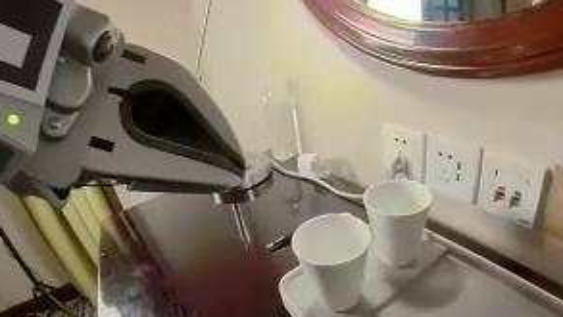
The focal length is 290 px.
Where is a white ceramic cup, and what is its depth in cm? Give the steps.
Pixel: (333, 243)
Opposite edges: (331, 214), (331, 308)
Size in pixels = 308 - 214 = 94 px
True size ≈ 10.9 cm
Distance from the camera = focal length × true size / size in pixels = 290 × 10.9 / 94 = 33.6 cm
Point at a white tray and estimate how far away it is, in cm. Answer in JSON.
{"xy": [456, 314], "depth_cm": 28.3}
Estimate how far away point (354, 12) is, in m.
0.43
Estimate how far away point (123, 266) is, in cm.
51.1
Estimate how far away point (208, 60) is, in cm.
124.8
